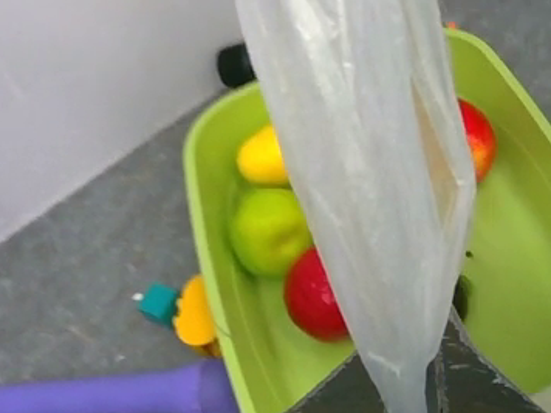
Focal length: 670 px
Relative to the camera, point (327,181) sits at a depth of 90 mm.
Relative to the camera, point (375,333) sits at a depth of 93 mm.
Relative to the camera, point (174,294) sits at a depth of 570 mm.
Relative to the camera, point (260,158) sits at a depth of 586 mm.
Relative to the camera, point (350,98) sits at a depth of 89 mm.
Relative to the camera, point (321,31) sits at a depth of 89 mm.
